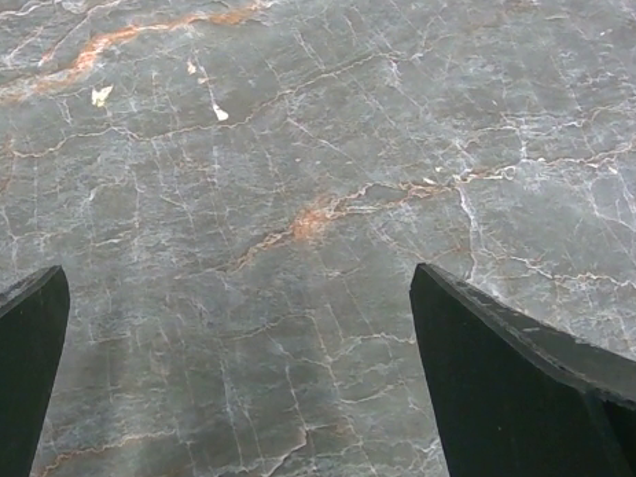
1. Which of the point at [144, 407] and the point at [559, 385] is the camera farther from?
the point at [144, 407]
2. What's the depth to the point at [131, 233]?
20.6 cm
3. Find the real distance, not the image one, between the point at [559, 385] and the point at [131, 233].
15.7 cm
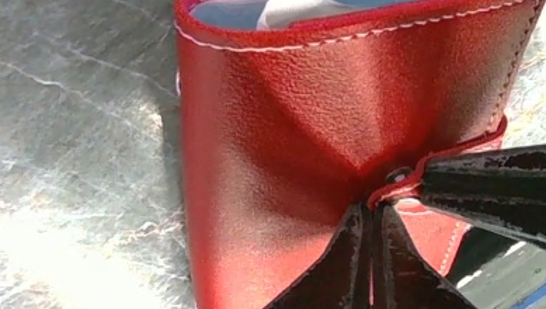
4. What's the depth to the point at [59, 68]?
11.0 cm
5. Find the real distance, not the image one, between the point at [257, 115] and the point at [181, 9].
2.2 cm
